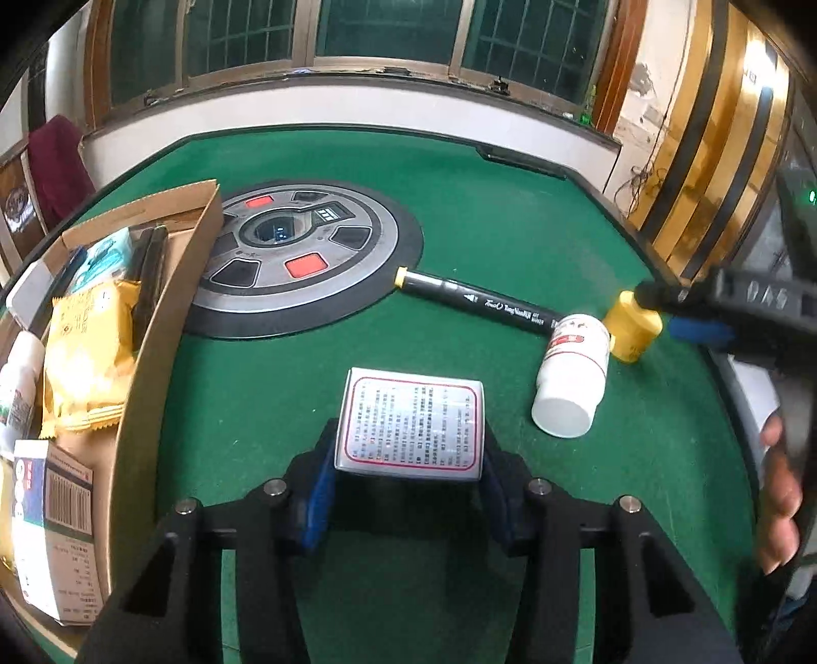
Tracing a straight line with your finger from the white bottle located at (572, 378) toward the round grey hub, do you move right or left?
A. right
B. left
B.
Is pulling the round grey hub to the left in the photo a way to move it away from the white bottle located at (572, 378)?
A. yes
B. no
A.
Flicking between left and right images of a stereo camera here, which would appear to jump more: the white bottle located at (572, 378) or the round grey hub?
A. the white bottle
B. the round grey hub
A.
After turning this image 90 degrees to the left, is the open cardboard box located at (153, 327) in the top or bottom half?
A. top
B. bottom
B.
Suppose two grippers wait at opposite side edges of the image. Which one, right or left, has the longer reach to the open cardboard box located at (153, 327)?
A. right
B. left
A.
